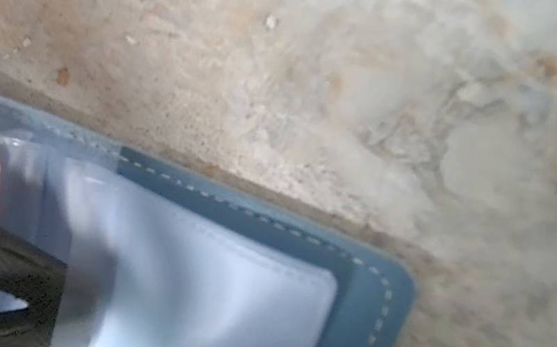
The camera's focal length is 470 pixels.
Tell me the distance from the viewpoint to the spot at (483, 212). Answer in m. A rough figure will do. 0.08 m.
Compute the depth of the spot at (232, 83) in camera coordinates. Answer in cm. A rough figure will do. 9 cm.
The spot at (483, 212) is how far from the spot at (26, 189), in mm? 87 mm.
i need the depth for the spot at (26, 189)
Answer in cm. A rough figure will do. 9 cm.
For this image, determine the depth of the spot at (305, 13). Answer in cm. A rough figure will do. 8 cm.
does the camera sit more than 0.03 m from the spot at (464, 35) Yes.
